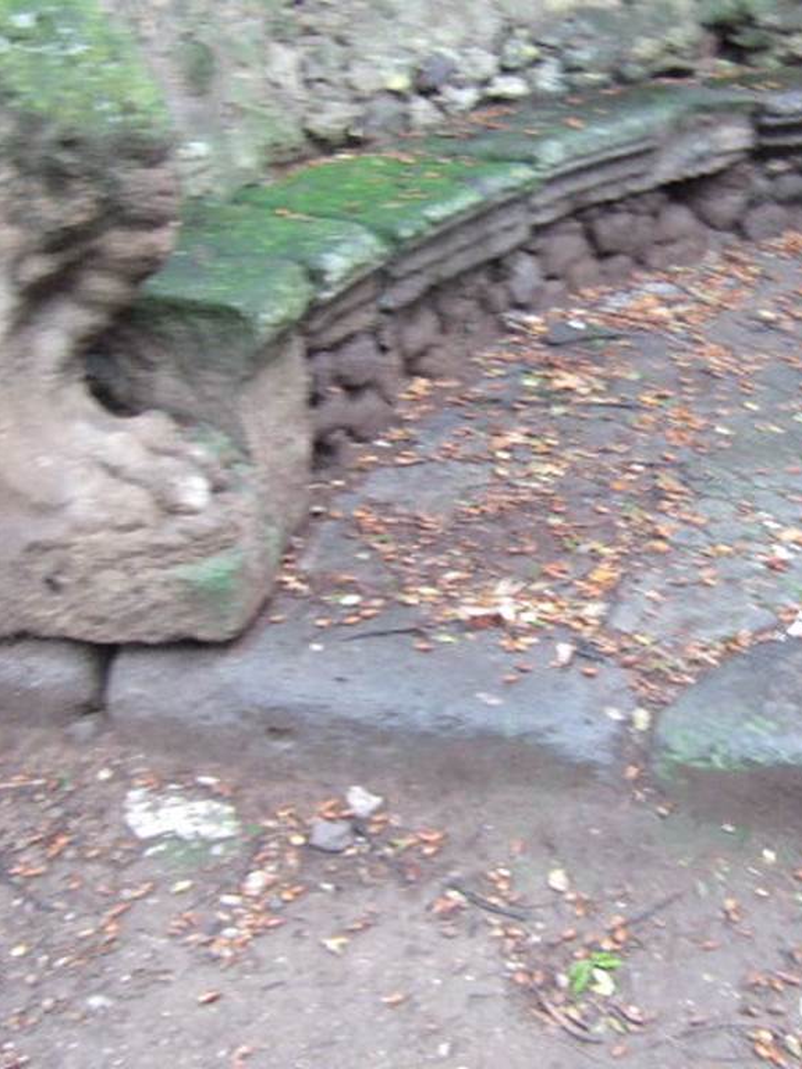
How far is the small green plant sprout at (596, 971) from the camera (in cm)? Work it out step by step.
Edges: (566, 969), (618, 969)
Real span ≈ 8.1 cm
Span in pixels = 618 - 566 = 52 px
Focal length ≈ 1610 px
Depth = focal length × real span / span in pixels = 1610 × 8.1 / 52 = 250.8 cm
